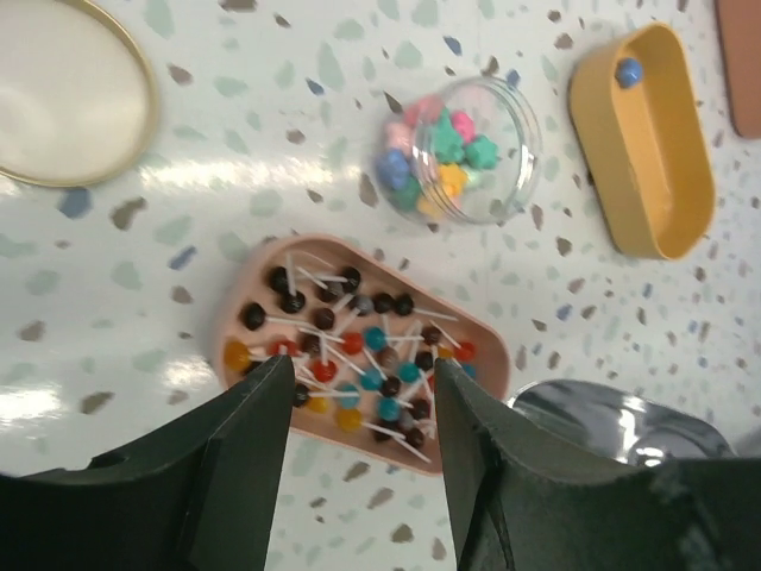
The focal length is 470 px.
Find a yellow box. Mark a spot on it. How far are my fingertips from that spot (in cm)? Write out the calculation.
Where the fingertips would meet: pixel (362, 366), depth ≈ 14.8 cm
Yellow box: pixel (640, 136), depth ≈ 41.7 cm
Forward = object depth - fingertip depth = 41.7 - 14.8 = 26.9 cm
Right of the fingertips ≈ 23.7 cm
Down from the fingertips ≈ -16.3 cm
Straight-line distance = sqrt(forward^2 + right^2 + down^2) = sqrt(26.9^2 + 23.7^2 + (-16.3)^2) = 39.4 cm
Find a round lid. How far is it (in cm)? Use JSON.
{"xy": [77, 83], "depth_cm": 21.2}
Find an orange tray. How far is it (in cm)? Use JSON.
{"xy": [490, 362], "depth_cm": 32.2}
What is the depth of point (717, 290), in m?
0.52
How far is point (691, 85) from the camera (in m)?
0.38
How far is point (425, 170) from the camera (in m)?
0.28
